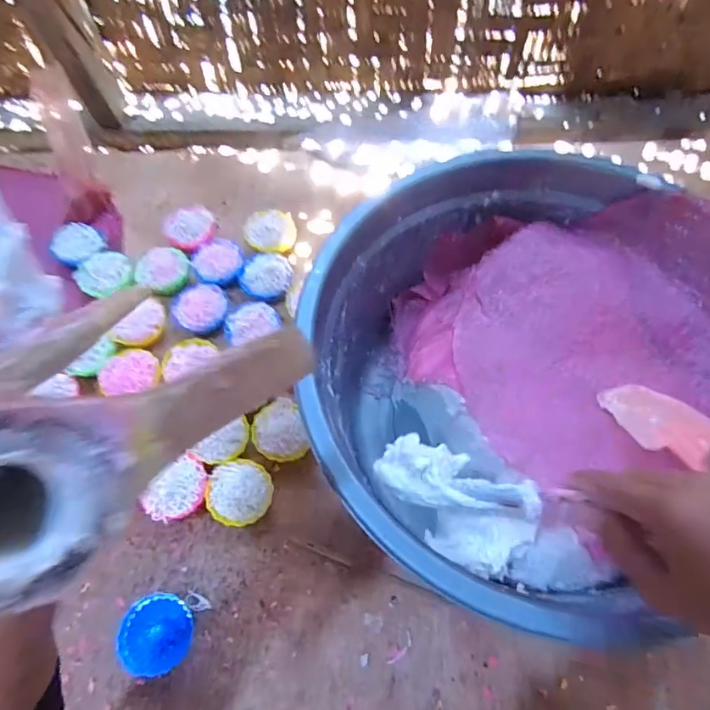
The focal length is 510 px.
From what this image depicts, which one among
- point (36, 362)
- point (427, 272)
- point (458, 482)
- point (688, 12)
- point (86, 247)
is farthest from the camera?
point (688, 12)

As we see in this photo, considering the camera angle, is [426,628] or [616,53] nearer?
[426,628]

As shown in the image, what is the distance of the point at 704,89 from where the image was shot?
2.533 ft

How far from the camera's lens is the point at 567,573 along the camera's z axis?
41.5cm

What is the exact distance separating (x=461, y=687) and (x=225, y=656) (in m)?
0.202

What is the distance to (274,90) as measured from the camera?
81.5 centimetres

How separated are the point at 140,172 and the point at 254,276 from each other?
25.3 centimetres

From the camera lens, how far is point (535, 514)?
307 millimetres

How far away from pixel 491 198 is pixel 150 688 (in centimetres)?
54.1

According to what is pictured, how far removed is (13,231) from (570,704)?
51.7 cm

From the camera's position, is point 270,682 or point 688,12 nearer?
point 270,682

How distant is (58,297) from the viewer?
271 mm

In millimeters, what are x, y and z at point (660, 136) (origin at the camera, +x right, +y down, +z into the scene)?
(439, -315, 732)

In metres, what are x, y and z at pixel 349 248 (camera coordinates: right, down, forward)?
(-0.005, -0.094, 0.450)

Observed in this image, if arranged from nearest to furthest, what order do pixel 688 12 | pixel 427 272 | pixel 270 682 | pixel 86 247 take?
pixel 270 682 → pixel 427 272 → pixel 86 247 → pixel 688 12

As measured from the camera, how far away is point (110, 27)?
2.501ft

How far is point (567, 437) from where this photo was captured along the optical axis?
0.413 m

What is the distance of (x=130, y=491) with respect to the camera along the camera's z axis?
0.627 ft

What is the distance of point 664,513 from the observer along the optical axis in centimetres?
24.0

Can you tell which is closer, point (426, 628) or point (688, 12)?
point (426, 628)

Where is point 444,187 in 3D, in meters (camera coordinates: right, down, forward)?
(0.087, -0.162, 0.495)

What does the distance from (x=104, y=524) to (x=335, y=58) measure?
30.70 inches

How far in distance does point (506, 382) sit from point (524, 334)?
62 mm
